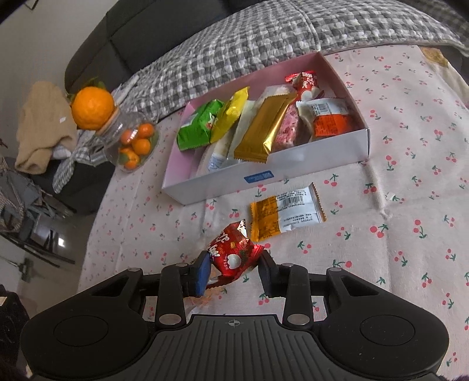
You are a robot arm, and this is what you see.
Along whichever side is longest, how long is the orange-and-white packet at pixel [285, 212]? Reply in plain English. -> The actual length of the orange-and-white packet at pixel [285, 212] is close to 7.2 centimetres.
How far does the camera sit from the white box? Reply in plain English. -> The white box lies at roughly 18.6 centimetres from the camera.
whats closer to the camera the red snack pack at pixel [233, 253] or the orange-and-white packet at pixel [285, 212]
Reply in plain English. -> Comparing how far the red snack pack at pixel [233, 253] and the orange-and-white packet at pixel [285, 212] are from the camera, the nearer is the red snack pack.
